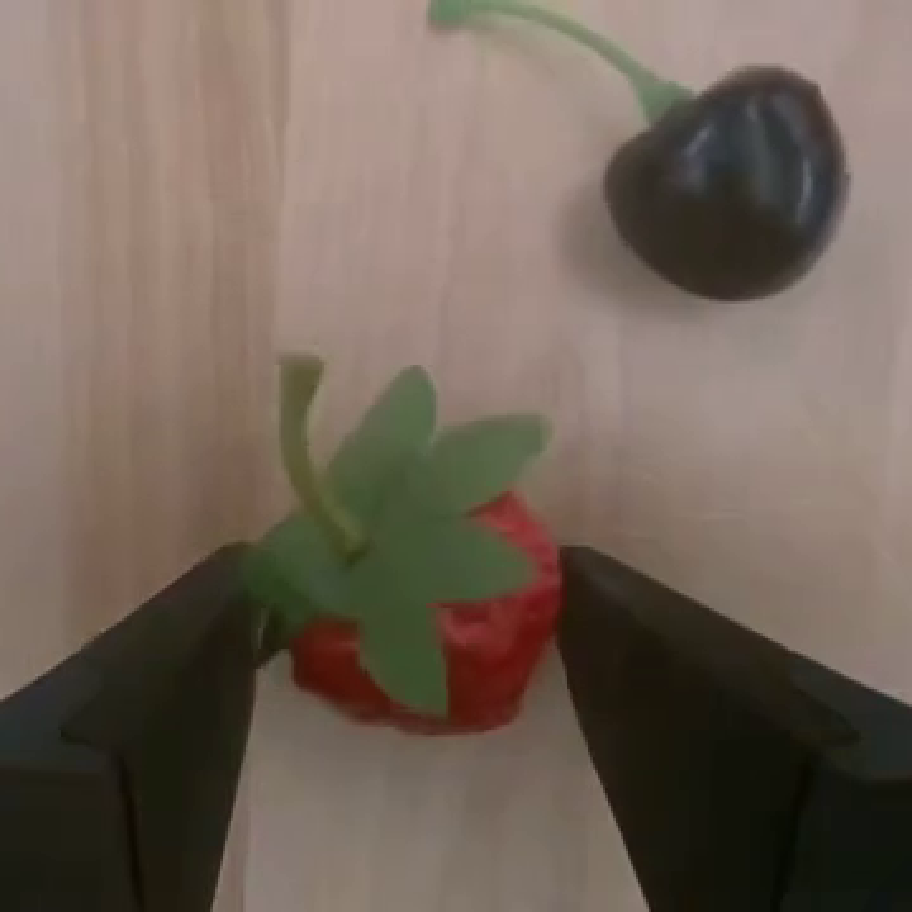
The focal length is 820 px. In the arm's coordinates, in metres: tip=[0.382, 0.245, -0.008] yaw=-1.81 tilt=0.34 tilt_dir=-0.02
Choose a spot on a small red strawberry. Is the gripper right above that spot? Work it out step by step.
Small red strawberry: pixel (404, 573)
Going straight down, the gripper lands at: (422, 594)
Offset right in the image ≈ -0.002 m
Offset up in the image ≈ 0.006 m
Image right, in the arm's axes = (cos(yaw), sin(yaw)) = (cos(-1.81), sin(-1.81)) = (-0.237, -0.972)
Image up, in the arm's axes = (-sin(yaw), cos(yaw)) = (0.972, -0.237)
Move = offset right * image right + offset up * image up = -0.002 * (-0.237, -0.972) + 0.006 * (0.972, -0.237) = (0.006, 0.001) m
Goal = tip + move = (0.382, 0.245) + (0.006, 0.001) = (0.388, 0.246) m
Length of the move = sqrt(0.006^2 + 0.001^2) = 0.006 m
Lined up (within 0.02 m)? 0.006 < 0.02, so yes
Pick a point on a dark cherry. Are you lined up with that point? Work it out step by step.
Dark cherry: pixel (725, 181)
Going straight down, the gripper lands at: (422, 594)
Offset right in the image ≈ 0.031 m
Offset up in the image ≈ 0.049 m
Image right, in the arm's axes = (cos(yaw), sin(yaw)) = (cos(-1.81), sin(-1.81)) = (-0.237, -0.972)
Image up, in the arm's axes = (-sin(yaw), cos(yaw)) = (0.972, -0.237)
Move = offset right * image right + offset up * image up = 0.031 * (-0.237, -0.972) + 0.049 * (0.972, -0.237) = (0.040, -0.042) m
Goal = tip + move = (0.382, 0.245) + (0.040, -0.042) = (0.422, 0.203) m
Length of the move = sqrt(0.040^2 + (-0.042)^2) = 0.058 m
Lined up (within 0.02 m)? 0.058 >= 0.02, so no
